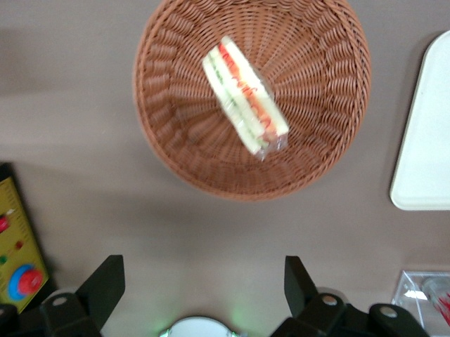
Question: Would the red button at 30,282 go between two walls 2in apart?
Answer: Yes

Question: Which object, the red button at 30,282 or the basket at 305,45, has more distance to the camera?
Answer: red button

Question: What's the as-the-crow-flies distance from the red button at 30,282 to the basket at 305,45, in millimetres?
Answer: 585

